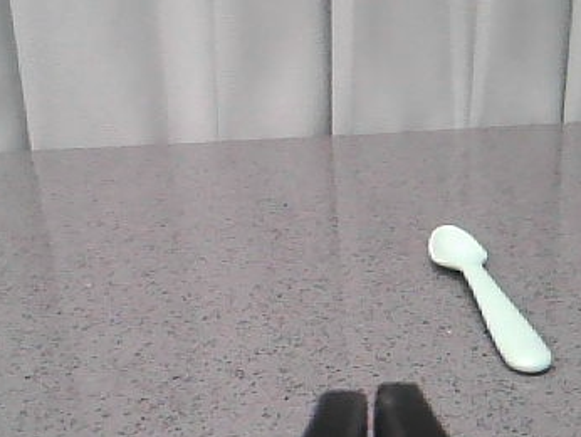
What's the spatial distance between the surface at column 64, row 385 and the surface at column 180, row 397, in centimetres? 5.5 cm.
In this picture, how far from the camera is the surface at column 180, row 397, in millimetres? 364 mm.
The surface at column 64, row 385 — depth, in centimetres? 37.9 cm.
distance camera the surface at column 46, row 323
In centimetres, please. 44.0 cm.
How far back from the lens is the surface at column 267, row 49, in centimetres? 75.5 cm.
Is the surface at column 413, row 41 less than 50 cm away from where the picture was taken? No.
